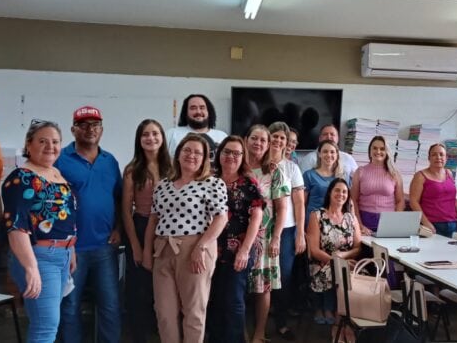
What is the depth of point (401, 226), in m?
4.50
